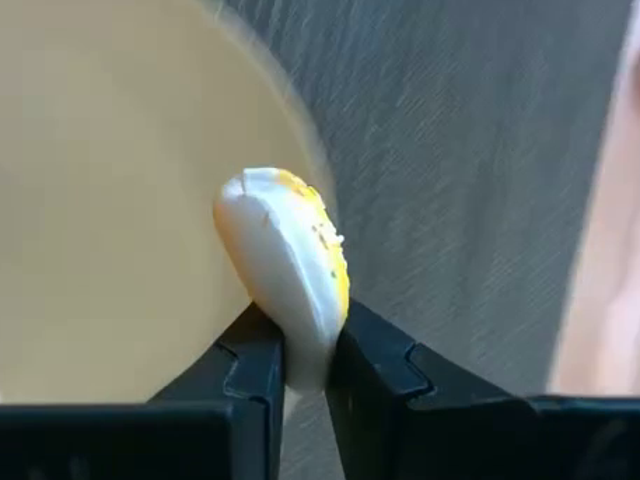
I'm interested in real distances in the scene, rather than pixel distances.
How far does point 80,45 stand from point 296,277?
11.1 cm

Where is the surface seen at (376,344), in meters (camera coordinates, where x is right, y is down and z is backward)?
(0.009, 0.017, -0.076)

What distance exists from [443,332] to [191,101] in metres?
0.171

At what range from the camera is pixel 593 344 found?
317 mm

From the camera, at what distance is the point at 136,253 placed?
0.155 metres

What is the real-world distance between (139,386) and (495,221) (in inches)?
7.77

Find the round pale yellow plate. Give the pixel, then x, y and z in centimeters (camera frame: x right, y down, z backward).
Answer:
[31,165], at (-9.2, -2.4, -13.5)

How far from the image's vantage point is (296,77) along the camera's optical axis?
0.188 meters

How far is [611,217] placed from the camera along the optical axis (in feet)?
1.032

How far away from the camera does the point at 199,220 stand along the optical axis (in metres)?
0.164

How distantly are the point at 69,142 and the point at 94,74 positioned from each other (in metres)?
0.023

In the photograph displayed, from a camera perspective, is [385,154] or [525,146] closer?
[385,154]

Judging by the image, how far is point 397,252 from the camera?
0.225 metres

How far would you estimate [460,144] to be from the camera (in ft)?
0.786

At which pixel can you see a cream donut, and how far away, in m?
(290, 263), 0.081 m

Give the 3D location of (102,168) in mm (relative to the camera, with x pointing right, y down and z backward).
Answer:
(-73, -24, -146)

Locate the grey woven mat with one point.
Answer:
(465, 150)

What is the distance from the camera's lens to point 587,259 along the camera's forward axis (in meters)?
0.305

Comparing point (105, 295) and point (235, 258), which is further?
point (105, 295)

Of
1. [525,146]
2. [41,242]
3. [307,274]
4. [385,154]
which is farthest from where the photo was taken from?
[525,146]
